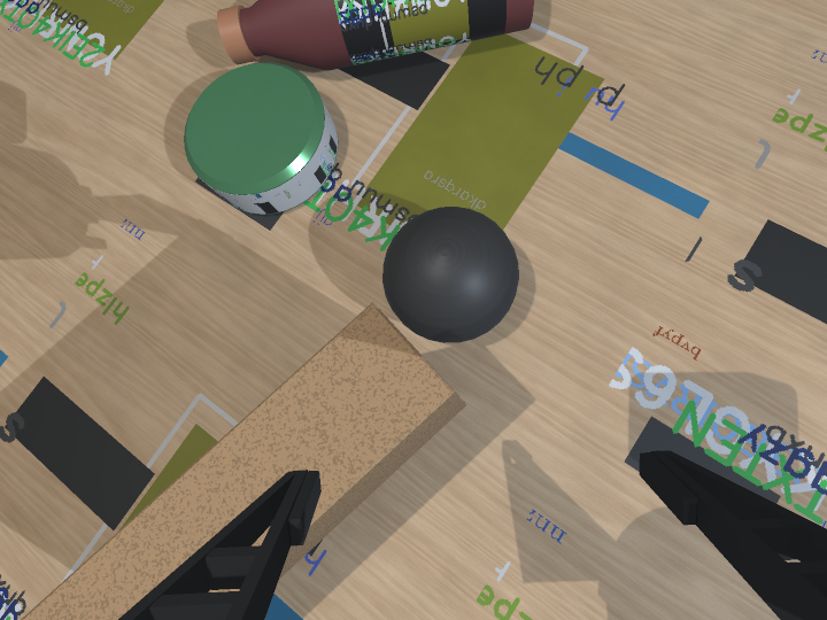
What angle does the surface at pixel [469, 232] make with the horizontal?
Approx. 26°
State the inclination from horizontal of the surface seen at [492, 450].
Approx. 0°
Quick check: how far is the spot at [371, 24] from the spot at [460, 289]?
Approx. 16.9 cm
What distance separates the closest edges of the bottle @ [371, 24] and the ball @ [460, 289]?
Approx. 11.3 cm
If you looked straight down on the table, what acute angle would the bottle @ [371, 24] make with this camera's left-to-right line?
Approx. 7°
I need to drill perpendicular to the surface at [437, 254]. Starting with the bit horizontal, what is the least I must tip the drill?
Approx. 82°
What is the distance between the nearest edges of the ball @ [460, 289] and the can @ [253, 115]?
Approx. 7.1 cm
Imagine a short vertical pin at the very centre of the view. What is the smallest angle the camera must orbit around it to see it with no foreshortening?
Approx. 75°
